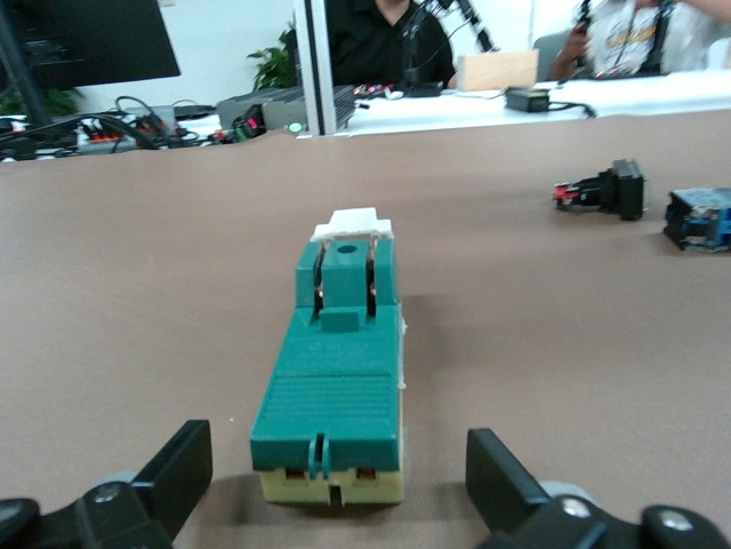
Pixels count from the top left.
In reality, the switch is 4 centimeters wide.
The range from the camera to the switch is 14 centimeters.
